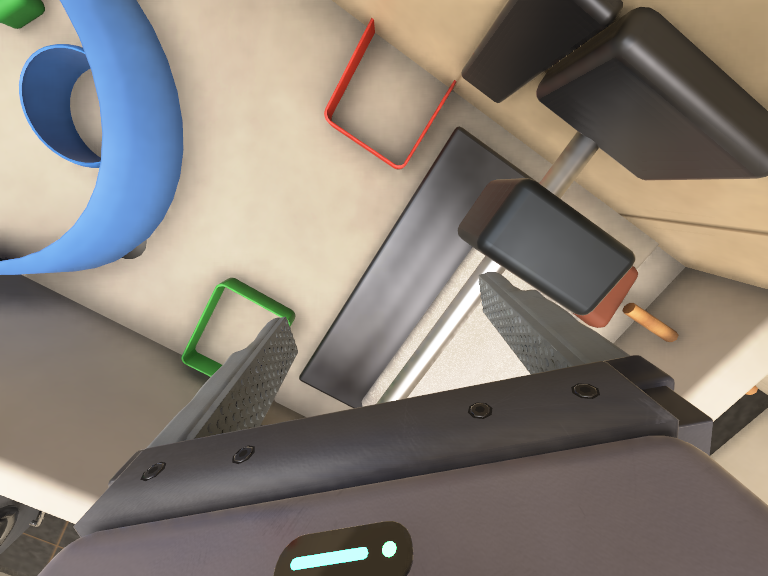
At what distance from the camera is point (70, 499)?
0.265 m

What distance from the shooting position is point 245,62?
1.116ft

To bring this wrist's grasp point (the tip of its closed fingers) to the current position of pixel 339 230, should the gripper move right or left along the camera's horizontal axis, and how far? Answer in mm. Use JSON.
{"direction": "left", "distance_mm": 55}

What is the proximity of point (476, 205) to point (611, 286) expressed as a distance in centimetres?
9.9

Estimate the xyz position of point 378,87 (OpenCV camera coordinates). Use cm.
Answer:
(-0.6, -21.6, 34.7)

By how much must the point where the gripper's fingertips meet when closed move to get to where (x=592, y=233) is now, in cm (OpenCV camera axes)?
(12.0, -4.7, 0.0)

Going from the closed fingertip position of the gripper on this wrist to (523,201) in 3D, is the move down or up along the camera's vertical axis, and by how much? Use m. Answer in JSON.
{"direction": "up", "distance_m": 0.064}

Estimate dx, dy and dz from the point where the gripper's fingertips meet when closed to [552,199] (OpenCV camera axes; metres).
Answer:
(0.094, -0.065, -0.005)

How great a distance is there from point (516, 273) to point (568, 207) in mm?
46

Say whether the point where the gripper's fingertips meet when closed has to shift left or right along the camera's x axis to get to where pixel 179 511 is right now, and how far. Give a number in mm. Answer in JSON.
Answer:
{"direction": "left", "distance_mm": 38}

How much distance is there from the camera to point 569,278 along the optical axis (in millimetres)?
193

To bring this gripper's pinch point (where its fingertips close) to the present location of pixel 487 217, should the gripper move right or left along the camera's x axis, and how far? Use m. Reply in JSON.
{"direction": "right", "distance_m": 0.063}

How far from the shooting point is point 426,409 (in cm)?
6.8

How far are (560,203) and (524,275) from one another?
45mm

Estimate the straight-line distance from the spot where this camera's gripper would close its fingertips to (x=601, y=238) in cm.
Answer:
13.3

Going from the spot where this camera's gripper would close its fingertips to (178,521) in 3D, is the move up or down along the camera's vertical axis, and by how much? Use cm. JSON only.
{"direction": "down", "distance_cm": 2.5}

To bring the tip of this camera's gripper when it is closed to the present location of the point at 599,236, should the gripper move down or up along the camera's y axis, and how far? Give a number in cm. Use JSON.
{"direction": "up", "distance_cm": 4.5}

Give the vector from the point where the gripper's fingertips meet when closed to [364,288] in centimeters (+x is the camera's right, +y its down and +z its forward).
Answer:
(-2.5, -1.5, 21.8)

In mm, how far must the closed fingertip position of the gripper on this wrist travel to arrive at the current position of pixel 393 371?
252

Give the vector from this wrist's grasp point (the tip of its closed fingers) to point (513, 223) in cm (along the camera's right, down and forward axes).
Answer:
(7.4, -5.2, -0.2)
